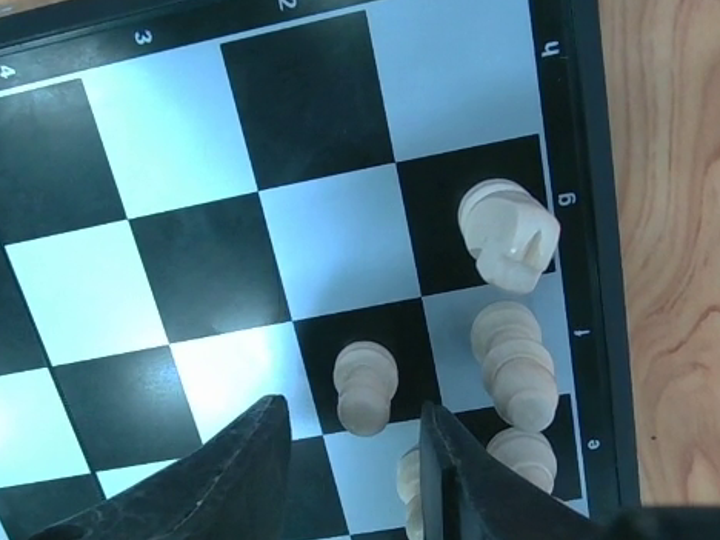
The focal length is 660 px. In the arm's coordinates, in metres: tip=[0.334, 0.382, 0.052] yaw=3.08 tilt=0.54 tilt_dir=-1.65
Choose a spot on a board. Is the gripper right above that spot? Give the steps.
Board: at (97, 202)
Going straight down, the gripper lands at: (351, 412)
Offset right in the image ~ -0.058 m
Offset up in the image ~ 0.046 m
Image right, in the arm's axes = (cos(yaw), sin(yaw)) = (cos(3.08), sin(3.08)) = (-0.998, 0.062)
Image up, in the arm's axes = (-sin(yaw), cos(yaw)) = (-0.062, -0.998)
Move = offset right * image right + offset up * image up = -0.058 * (-0.998, 0.062) + 0.046 * (-0.062, -0.998) = (0.055, -0.050) m
Target = tip + move = (0.334, 0.382) + (0.055, -0.050) = (0.389, 0.332) m
Distance to move = sqrt(0.055**2 + (-0.050)**2) = 0.074 m
Lined up (within 0.02 m)? 0.074 >= 0.02, so no
